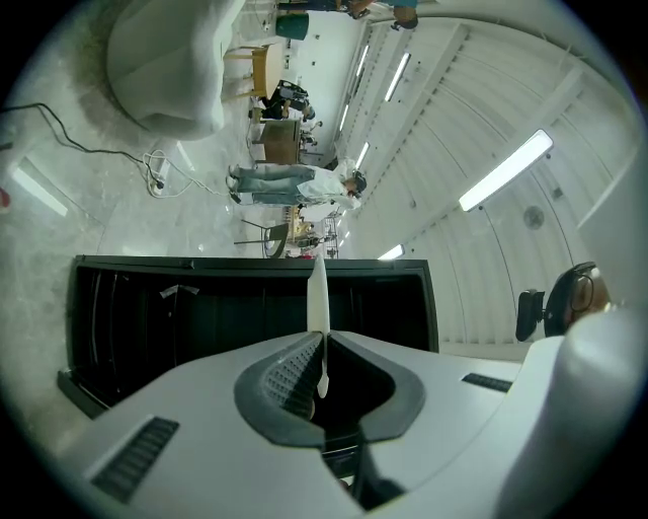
> The spot at pixel (377, 157) from the fridge at (203, 315), distance?
4.99 m
> The spot at pixel (377, 157) farther than the fridge at (203, 315) by?
3.41 m
> Tell me how far into the scene the spot at pixel (442, 269) sits, measured from the camera.
2.07 m
> Could you estimate how far the spot at pixel (254, 165) is from the camera?
2.41 m
> distance from camera to the spot at pixel (431, 211)?
2.16 m
> Find the depth of the spot at pixel (429, 143).
2.04 m
> Give me the depth of the spot at pixel (452, 215).
1.86 m
